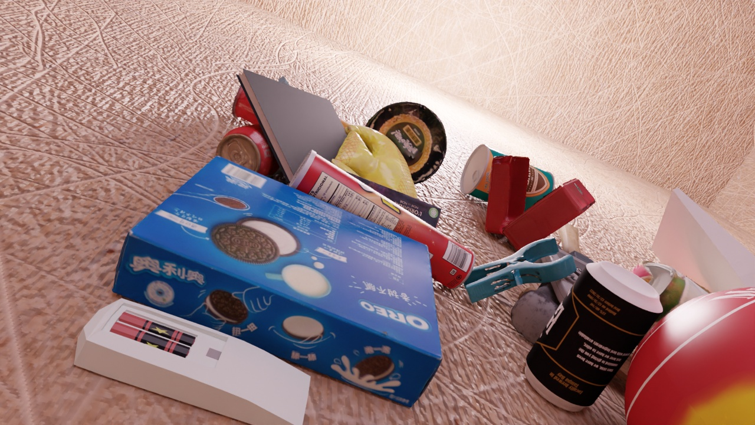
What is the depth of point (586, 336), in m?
0.46
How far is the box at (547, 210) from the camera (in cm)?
87.7
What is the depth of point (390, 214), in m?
0.56
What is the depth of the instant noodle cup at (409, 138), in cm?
92.1
